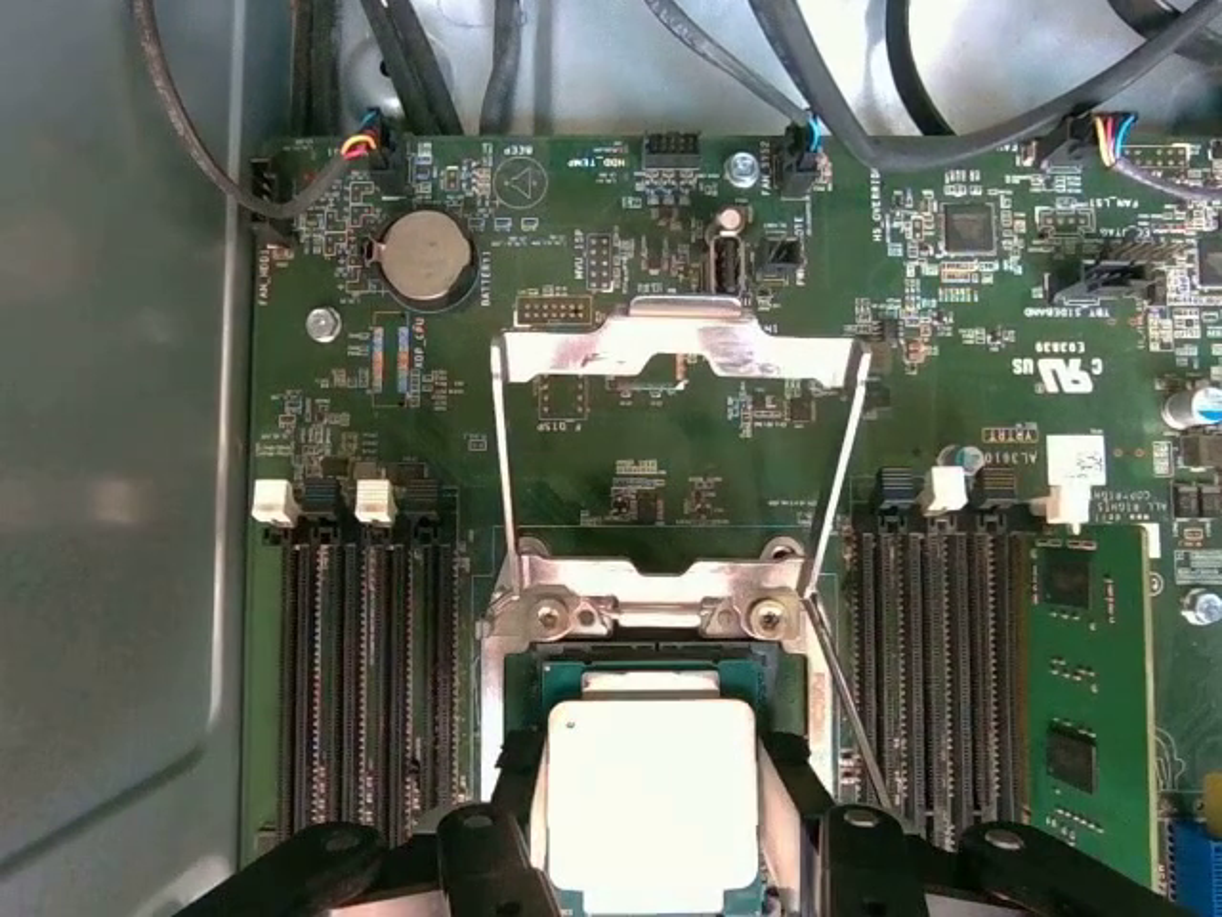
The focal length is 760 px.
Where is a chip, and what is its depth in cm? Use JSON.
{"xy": [969, 228], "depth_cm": 17.1}
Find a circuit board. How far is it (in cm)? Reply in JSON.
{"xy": [1033, 363], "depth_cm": 17.0}
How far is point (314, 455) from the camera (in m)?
0.17
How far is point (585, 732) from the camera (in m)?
0.15
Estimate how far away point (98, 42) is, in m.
0.12
